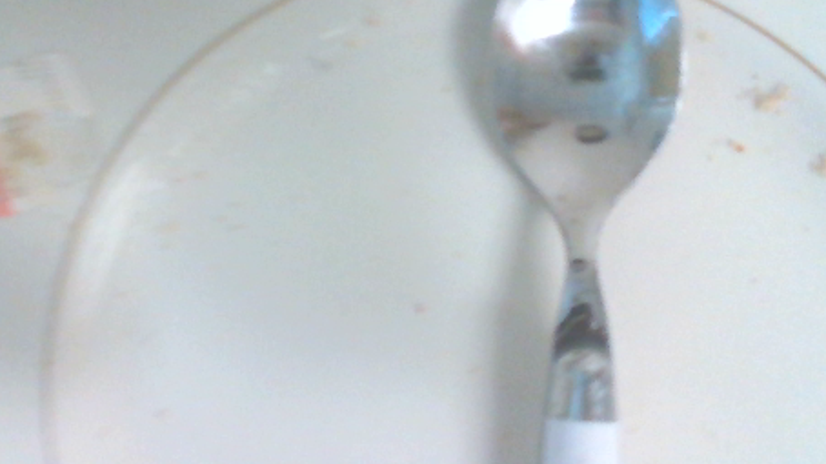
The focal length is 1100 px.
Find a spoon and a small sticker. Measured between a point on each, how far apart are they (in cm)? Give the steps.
Spoon: pixel (584, 137), depth ~ 21.4 cm
Small sticker: pixel (22, 137), depth ~ 21.8 cm
Difference across the image ~ 11.0 cm
Depth difference = 21.8 - 21.4 = 0.4 cm
Total distance = sqrt(difference across the image**2 + depth difference**2) = sqrt(11.0**2 + 0.4**2) = 11.0 cm
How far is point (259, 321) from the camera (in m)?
0.217
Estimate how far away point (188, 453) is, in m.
0.215
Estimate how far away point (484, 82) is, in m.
0.219
